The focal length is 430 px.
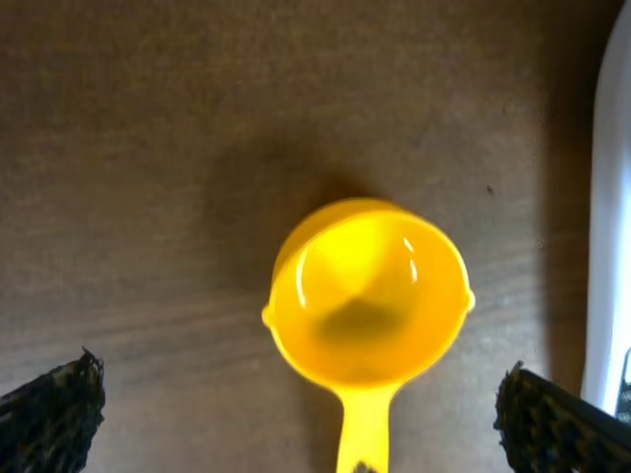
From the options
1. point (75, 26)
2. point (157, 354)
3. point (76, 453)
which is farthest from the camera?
point (157, 354)

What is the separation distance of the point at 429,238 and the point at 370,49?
7.2cm

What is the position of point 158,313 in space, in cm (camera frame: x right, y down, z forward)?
(-6.0, 2.9, 16.2)

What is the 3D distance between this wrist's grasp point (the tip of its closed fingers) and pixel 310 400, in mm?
87

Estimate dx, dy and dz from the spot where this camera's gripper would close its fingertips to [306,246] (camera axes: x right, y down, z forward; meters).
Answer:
(0.000, -0.031, 0.032)

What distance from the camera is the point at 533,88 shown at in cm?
16.2

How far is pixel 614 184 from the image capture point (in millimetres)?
152

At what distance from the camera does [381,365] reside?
5.95 inches

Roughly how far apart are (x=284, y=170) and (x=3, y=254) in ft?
0.350

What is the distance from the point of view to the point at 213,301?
0.163 metres

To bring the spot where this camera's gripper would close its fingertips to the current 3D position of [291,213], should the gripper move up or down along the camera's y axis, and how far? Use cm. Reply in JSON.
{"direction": "up", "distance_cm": 4.2}

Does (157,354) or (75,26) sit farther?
(157,354)

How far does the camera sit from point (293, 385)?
0.173 metres

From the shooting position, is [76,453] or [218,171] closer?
[76,453]

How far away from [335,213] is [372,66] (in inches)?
2.26

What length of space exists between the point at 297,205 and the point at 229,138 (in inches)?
1.36

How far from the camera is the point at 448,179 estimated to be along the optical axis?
6.49 inches

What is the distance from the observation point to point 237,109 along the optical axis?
152 mm

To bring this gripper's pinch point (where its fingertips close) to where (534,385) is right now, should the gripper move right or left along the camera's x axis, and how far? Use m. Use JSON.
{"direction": "right", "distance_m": 0.047}

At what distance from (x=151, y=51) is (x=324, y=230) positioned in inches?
3.45

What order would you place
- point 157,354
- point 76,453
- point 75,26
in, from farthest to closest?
point 157,354
point 75,26
point 76,453

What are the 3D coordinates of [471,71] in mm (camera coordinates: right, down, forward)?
(58, -61, 159)

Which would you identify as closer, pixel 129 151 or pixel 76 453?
pixel 76 453

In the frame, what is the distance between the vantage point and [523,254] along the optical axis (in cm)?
17.4

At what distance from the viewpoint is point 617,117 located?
14.7cm

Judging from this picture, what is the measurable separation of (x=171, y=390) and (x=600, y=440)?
0.480ft

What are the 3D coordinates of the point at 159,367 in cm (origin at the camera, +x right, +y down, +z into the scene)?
(-6.1, 5.1, 16.6)
